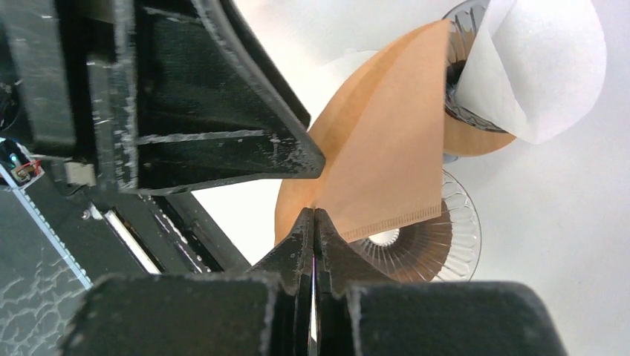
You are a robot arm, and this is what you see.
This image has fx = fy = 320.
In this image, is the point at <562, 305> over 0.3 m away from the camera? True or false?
True
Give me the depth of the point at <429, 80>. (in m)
About 0.16 m from the camera.
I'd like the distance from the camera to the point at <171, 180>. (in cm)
Its depth is about 12 cm.
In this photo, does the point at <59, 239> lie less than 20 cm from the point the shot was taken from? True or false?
False
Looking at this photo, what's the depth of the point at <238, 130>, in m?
It's 0.12 m away.
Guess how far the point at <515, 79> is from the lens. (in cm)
It's 25 cm away.
